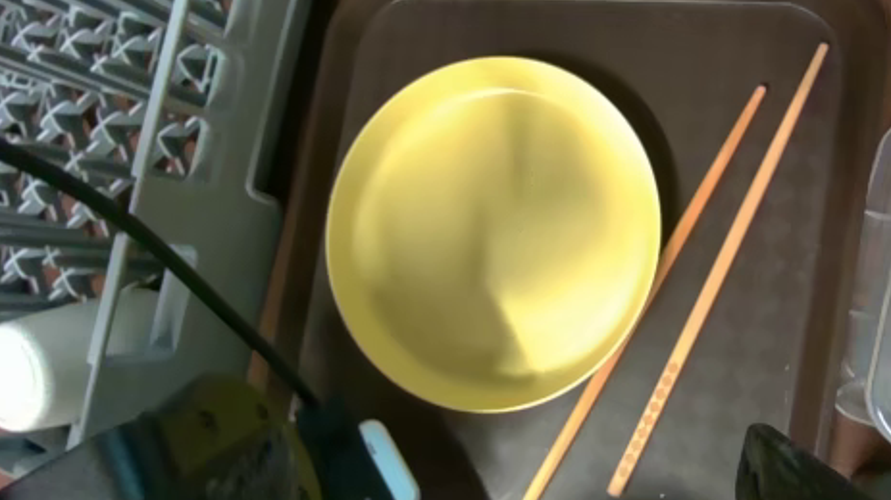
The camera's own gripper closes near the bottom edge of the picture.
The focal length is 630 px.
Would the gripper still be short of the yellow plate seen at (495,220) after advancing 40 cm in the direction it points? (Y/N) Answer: N
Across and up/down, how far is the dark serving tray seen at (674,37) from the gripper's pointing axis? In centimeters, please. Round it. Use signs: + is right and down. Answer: [8, -4]
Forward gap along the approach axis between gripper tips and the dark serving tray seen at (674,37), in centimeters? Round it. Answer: 27
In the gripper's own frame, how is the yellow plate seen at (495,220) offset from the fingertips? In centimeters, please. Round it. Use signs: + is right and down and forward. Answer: [-1, 6, 25]
